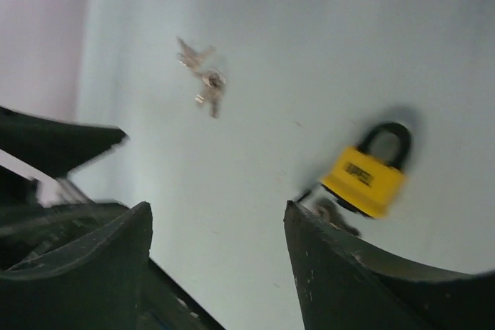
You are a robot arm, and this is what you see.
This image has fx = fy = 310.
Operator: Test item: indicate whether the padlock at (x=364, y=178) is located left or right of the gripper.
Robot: Right
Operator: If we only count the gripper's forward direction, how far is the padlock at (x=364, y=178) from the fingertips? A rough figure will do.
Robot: Approximately 0.05m
